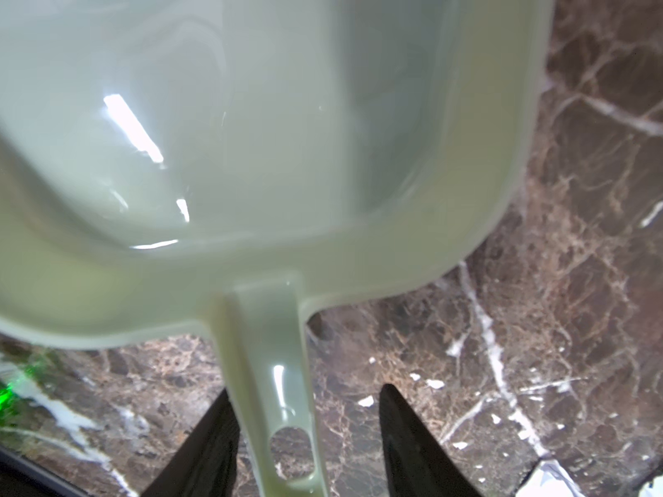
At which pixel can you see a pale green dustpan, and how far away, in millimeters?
[219,150], 69 millimeters

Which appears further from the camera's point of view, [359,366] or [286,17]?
[359,366]

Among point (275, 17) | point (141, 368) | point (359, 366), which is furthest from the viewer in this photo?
point (359, 366)

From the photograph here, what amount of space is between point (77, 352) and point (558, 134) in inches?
6.43

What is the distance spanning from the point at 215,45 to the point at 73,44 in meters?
0.03

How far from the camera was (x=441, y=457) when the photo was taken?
0.221ft

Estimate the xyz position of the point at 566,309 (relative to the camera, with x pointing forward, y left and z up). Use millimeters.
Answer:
(122, -94, -23)

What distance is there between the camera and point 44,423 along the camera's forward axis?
9.7 centimetres

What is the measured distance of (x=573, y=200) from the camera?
9.8 cm

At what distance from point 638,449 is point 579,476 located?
3.7 cm

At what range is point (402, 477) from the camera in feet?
0.27

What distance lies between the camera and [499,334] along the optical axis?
4.79 inches

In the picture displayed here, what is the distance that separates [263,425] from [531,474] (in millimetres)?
190

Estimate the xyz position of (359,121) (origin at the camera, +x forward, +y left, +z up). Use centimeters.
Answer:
(7.3, -0.7, 3.1)

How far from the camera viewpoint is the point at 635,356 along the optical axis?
147mm

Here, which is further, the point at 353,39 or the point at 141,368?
the point at 141,368

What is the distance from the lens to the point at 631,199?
10.2cm

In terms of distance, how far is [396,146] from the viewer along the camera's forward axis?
0.08m
